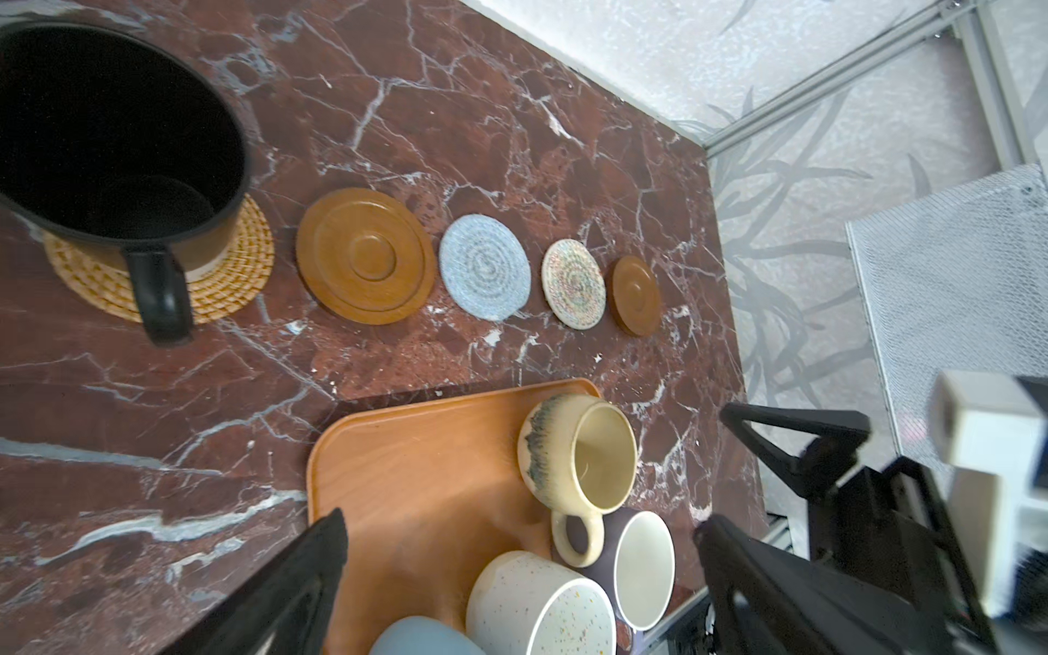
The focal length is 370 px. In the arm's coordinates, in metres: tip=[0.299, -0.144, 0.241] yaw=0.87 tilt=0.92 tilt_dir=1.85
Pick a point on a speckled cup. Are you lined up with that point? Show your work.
Speckled cup: pixel (536, 608)
Where the gripper would land if it went straight down: (332, 469)
Gap right in the picture ≈ 0.120 m
Gap up in the picture ≈ -0.085 m
Picture right, in the arm's axes = (cos(yaw), sin(yaw)) = (cos(0.87), sin(0.87)) = (0.645, 0.764)
Picture up, in the arm's axes = (-sin(yaw), cos(yaw)) = (-0.764, 0.645)
Move = gap right × picture right + gap up × picture up = 0.120 × (0.645, 0.764) + (-0.085) × (-0.764, 0.645) = (0.142, 0.037) m
New position = tip + move = (0.299, -0.144) + (0.142, 0.037) = (0.441, -0.107) m
Length of the move = √(0.142² + 0.037²) = 0.147 m
Lined up (within 0.02 m)? 0.147 ≥ 0.02, so no
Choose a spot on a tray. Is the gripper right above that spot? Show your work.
Tray: pixel (416, 469)
Where the gripper would land if it went straight down: (332, 469)
Gap right in the picture ≈ 0.064 m
Gap up in the picture ≈ -0.005 m
Picture right, in the arm's axes = (cos(yaw), sin(yaw)) = (cos(0.87), sin(0.87)) = (0.645, 0.764)
Picture up, in the arm's axes = (-sin(yaw), cos(yaw)) = (-0.764, 0.645)
Move = gap right × picture right + gap up × picture up = 0.064 × (0.645, 0.764) + (-0.005) × (-0.764, 0.645) = (0.045, 0.046) m
New position = tip + move = (0.299, -0.144) + (0.045, 0.046) = (0.344, -0.098) m
Length of the move = √(0.045² + 0.046²) = 0.064 m
Lined up (within 0.02 m)? 0.064 ≥ 0.02, so no
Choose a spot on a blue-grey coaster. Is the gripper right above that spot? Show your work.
Blue-grey coaster: pixel (486, 271)
Where the gripper would land if it went straight down: (332, 469)
Gap right in the picture ≈ 0.121 m
Gap up in the picture ≈ 0.171 m
Picture right, in the arm's axes = (cos(yaw), sin(yaw)) = (cos(0.87), sin(0.87)) = (0.645, 0.764)
Picture up, in the arm's axes = (-sin(yaw), cos(yaw)) = (-0.764, 0.645)
Move = gap right × picture right + gap up × picture up = 0.121 × (0.645, 0.764) + 0.171 × (-0.764, 0.645) = (-0.053, 0.203) m
New position = tip + move = (0.299, -0.144) + (-0.053, 0.203) = (0.246, 0.059) m
Length of the move = √((-0.053)² + 0.203²) = 0.210 m
Lined up (within 0.02 m)? 0.210 ≥ 0.02, so no
